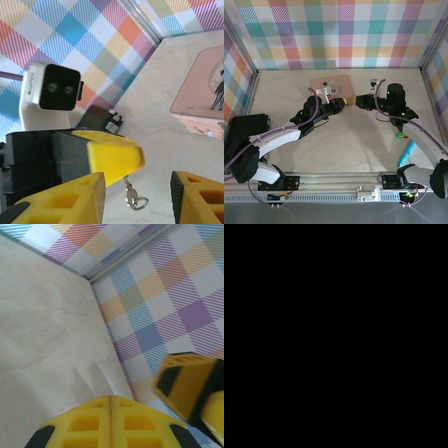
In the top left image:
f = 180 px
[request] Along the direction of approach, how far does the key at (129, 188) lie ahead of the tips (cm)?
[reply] 3.3 centimetres
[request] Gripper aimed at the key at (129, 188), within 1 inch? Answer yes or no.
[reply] no
